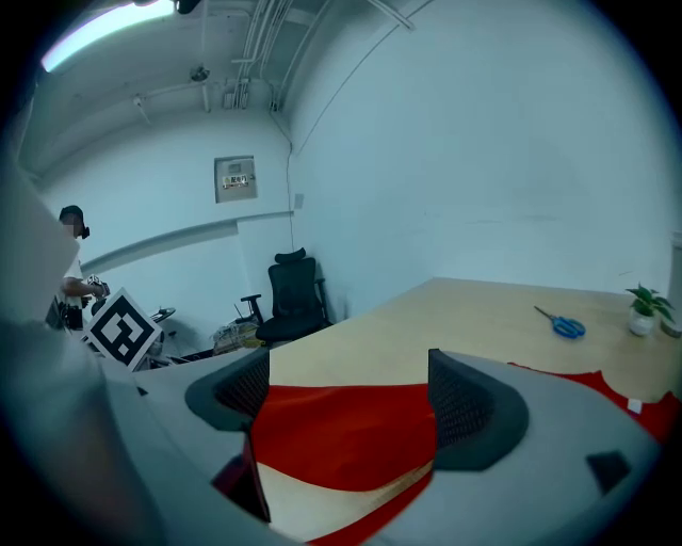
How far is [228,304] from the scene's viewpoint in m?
1.522

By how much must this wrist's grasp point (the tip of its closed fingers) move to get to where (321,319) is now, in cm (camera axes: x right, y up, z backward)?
(-15.1, -29.2, -105.4)

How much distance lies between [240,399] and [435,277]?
29.68 inches

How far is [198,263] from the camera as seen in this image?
1.321 meters

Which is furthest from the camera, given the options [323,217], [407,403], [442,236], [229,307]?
[229,307]

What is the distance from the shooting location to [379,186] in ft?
2.576

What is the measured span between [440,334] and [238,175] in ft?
6.867

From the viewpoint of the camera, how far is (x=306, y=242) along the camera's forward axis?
174.3 centimetres

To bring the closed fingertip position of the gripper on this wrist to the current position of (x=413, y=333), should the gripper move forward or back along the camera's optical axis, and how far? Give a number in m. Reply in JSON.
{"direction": "forward", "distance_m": 0.205}

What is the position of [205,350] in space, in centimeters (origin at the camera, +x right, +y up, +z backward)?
(-155.1, -87.4, -138.3)

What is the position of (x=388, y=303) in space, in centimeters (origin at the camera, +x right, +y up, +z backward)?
(14.5, -9.7, -49.5)

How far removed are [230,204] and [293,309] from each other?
126.8 centimetres

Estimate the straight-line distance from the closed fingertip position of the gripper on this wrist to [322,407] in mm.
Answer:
135

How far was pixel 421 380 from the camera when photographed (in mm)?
192

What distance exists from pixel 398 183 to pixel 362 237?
0.395 m

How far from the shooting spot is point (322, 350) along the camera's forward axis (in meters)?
0.312

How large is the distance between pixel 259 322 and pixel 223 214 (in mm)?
1139

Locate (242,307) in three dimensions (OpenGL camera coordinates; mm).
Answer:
(-1108, -385, -1595)

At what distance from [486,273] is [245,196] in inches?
79.42

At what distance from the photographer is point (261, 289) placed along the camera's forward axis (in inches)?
65.66

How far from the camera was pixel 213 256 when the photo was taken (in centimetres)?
140.2

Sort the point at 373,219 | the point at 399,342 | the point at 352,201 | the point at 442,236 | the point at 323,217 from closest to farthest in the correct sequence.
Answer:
the point at 399,342, the point at 442,236, the point at 373,219, the point at 352,201, the point at 323,217

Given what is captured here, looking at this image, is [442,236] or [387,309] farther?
[442,236]

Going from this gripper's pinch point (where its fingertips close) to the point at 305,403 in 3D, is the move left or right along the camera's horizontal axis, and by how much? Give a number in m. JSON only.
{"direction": "left", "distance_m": 0.041}

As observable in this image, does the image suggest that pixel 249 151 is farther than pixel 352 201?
Yes

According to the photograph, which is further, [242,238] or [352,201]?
[242,238]

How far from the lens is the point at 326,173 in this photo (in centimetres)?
115.3
